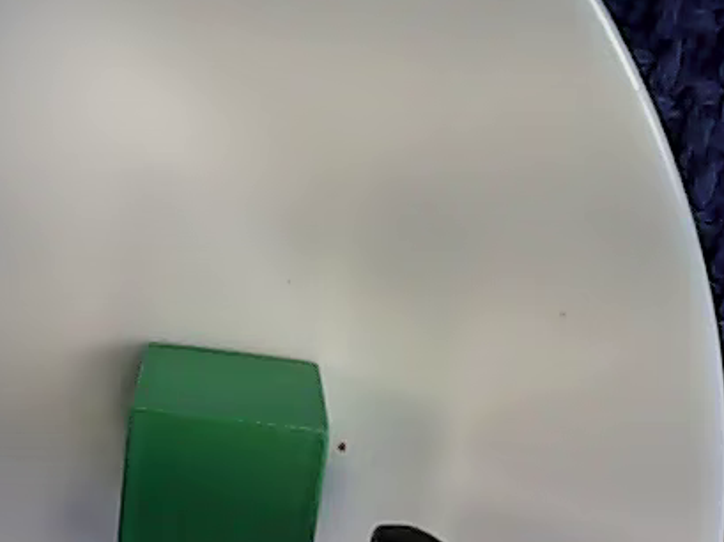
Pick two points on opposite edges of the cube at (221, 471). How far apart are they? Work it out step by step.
True size ≈ 2.0 cm
Opposite edges: (126, 460), (321, 483)
Size in pixels = √((321 − 126)² + (483 − 460)²) = 196 px
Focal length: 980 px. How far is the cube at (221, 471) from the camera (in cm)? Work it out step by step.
Distance from the camera = focal length × true size ÷ size in pixels = 980 × 2.0 ÷ 196 = 10.0 cm
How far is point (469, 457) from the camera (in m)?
0.114
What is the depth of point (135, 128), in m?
0.104
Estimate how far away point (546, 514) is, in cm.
11.6
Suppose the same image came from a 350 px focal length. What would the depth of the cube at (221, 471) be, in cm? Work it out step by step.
Distance from the camera = focal length × true size ÷ size in pixels = 350 × 2.0 ÷ 196 = 3.6 cm
